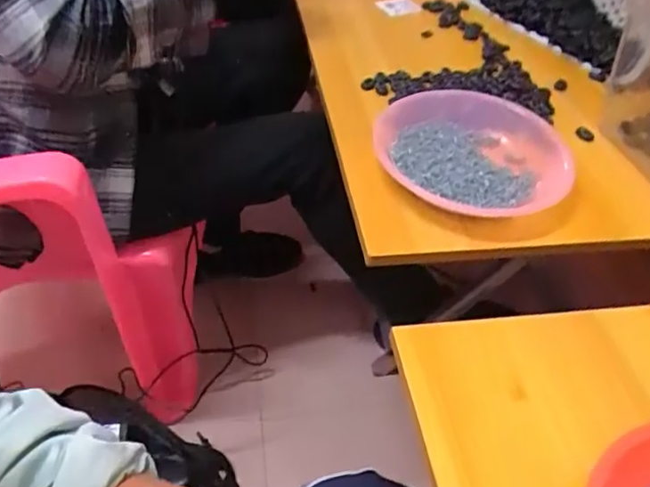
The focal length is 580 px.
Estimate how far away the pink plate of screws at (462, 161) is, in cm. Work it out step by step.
Edge pixels: (373, 133), (575, 174)
Physical size ≈ 21.4 cm
Size in pixels = sqrt((575 - 373)^2 + (174 - 133)^2) = 206 px
Depth = focal length * physical size / size in pixels = 580 * 21.4 / 206 = 60.3 cm
